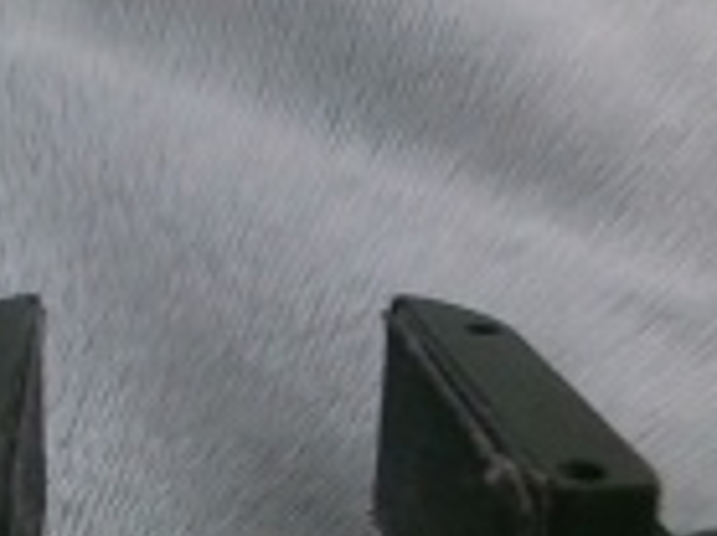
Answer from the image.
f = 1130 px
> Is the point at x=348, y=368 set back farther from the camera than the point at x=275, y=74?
No
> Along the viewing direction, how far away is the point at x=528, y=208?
19 centimeters
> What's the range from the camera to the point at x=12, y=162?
18 centimeters
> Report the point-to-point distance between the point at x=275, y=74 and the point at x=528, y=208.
5 centimeters
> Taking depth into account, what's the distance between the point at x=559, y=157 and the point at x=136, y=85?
7 centimeters
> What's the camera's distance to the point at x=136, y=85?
19 centimeters
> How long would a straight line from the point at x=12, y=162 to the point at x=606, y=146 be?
9 centimeters
